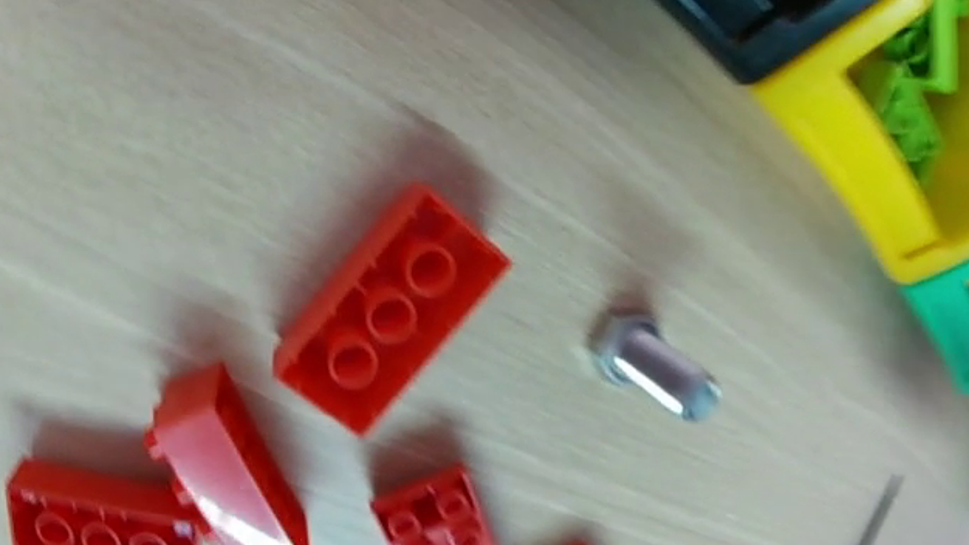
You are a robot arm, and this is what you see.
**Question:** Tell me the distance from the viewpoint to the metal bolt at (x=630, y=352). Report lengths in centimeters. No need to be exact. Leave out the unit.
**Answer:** 19

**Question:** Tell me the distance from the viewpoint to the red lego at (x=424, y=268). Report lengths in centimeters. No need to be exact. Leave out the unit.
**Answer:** 17

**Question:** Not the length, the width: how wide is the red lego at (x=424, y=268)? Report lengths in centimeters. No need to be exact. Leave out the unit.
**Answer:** 3

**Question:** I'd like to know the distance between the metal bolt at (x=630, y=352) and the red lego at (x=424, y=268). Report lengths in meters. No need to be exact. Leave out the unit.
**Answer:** 0.07

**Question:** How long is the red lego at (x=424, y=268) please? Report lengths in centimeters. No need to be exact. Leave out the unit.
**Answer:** 6

